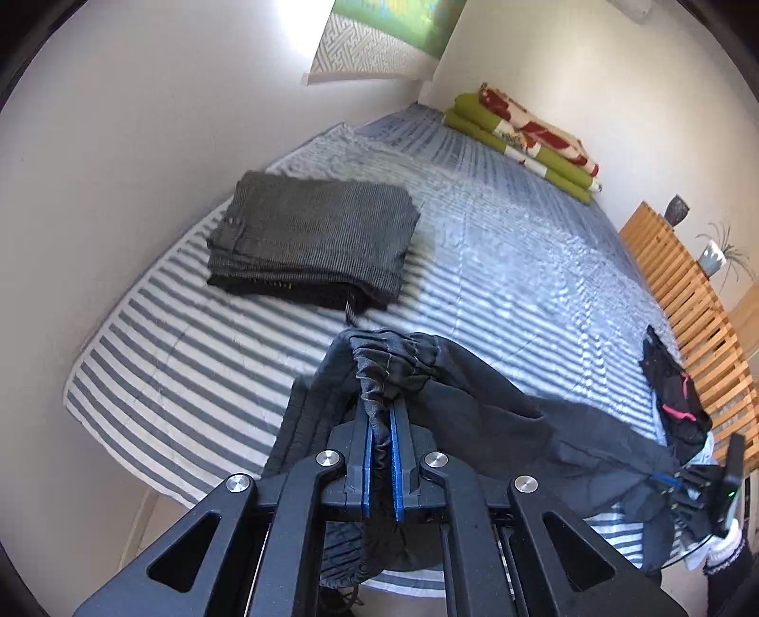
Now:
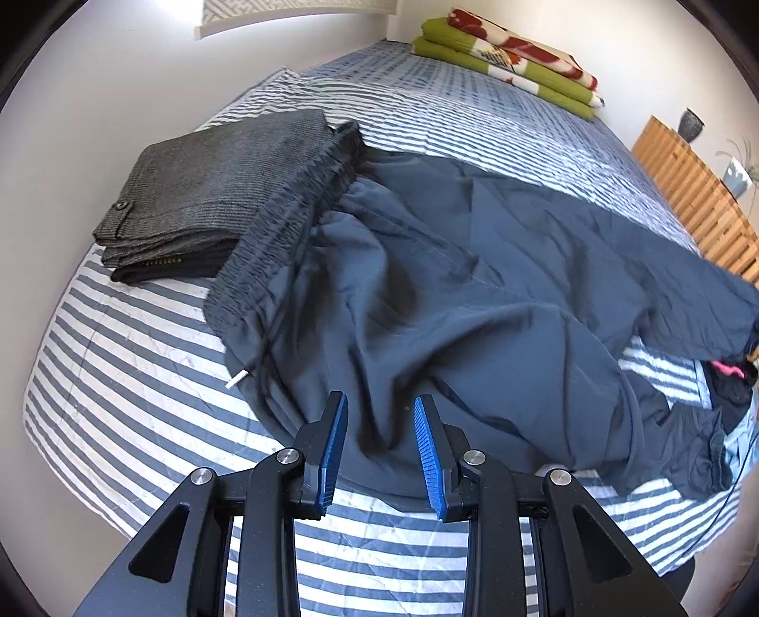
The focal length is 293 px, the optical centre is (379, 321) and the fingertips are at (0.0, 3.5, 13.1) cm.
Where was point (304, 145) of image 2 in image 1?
[395, 218]
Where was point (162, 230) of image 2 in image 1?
[285, 259]
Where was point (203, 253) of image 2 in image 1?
[317, 286]
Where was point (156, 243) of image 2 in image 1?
[277, 268]
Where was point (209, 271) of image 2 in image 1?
[322, 302]
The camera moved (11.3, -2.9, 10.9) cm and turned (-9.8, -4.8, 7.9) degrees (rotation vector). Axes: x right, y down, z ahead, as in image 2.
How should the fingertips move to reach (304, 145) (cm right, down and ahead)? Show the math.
Match in image 1: (395, 218)
Lens distortion: too large to triangulate
Estimated depth ≈ 26.3 cm
Right of the camera ≈ -8.0 cm
Down from the camera ≈ -18.6 cm
From the fingertips = (right, down, depth) - fingertips = (-8.0, -18.6, 26.3) - (0.0, 3.5, 13.1) = (-8.0, -22.1, 13.2) cm
Between the fingers? no
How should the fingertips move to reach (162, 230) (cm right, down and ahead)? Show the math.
Match in image 1: (285, 259)
Lens distortion: too large to triangulate
Estimated depth ≈ 21.3 cm
Right of the camera ≈ -20.8 cm
Down from the camera ≈ -8.6 cm
From the fingertips = (right, down, depth) - fingertips = (-20.8, -8.6, 21.3) - (0.0, 3.5, 13.1) = (-20.8, -12.1, 8.2) cm
Between the fingers? no
